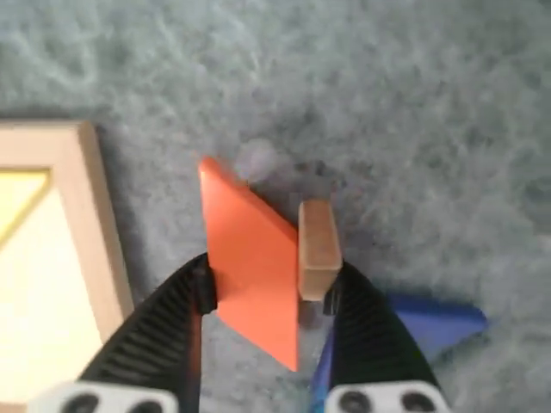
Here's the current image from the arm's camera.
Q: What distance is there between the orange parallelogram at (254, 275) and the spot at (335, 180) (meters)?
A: 0.036 metres
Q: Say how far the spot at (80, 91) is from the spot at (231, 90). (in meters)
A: 0.040 metres
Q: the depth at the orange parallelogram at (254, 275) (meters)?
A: 0.112 metres
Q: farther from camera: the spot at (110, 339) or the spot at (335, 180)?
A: The spot at (335, 180)
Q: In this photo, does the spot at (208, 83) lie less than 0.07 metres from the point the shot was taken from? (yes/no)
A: No
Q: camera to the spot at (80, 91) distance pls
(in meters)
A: 0.104 metres
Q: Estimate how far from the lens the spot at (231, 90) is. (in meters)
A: 0.103 metres
